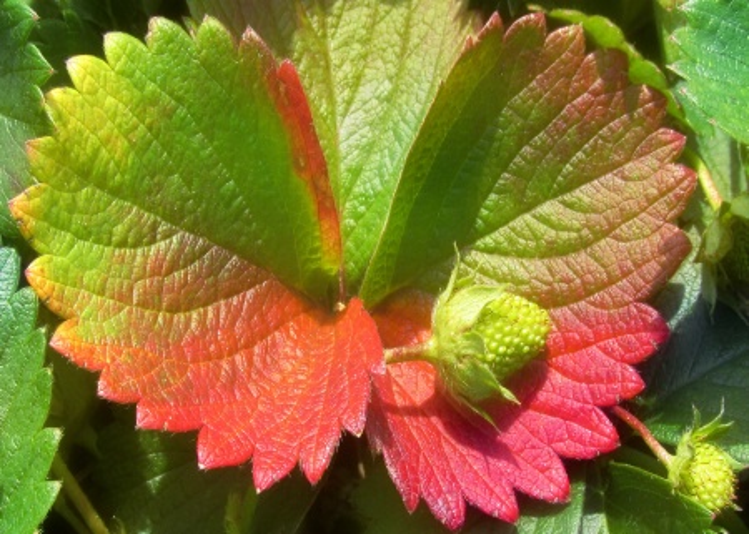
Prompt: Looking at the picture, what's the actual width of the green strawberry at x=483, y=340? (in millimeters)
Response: 18

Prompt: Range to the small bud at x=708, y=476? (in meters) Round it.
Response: 0.25

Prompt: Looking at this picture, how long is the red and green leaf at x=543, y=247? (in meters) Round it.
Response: 0.08

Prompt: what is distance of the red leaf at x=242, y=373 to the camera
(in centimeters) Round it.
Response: 24

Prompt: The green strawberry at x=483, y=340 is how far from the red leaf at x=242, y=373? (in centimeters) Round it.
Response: 4

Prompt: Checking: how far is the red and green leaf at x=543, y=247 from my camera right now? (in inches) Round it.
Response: 10

